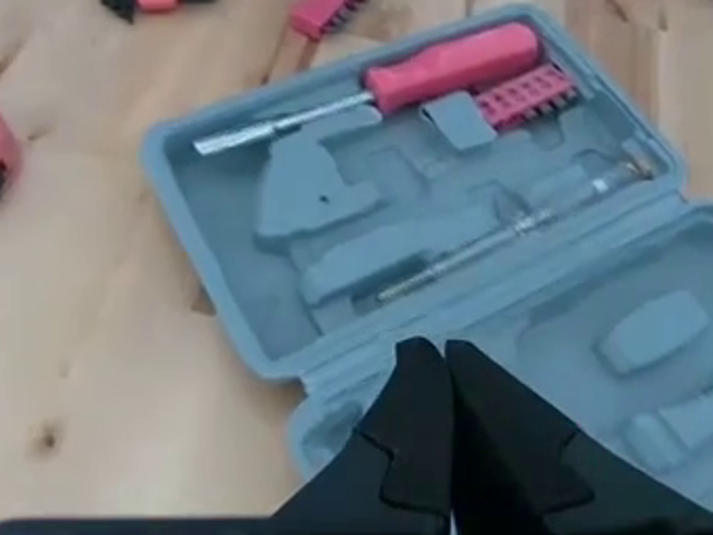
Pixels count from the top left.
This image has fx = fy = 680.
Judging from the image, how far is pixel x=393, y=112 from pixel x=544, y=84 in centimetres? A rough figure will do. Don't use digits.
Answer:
Seven centimetres.
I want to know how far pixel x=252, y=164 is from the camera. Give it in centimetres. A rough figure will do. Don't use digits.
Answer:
Twenty-eight centimetres.
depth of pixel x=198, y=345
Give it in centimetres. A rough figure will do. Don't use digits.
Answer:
Twenty-five centimetres.
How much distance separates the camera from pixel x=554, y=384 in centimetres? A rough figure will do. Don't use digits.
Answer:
Twenty-four centimetres.
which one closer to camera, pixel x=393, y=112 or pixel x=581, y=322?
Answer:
Pixel x=581, y=322.
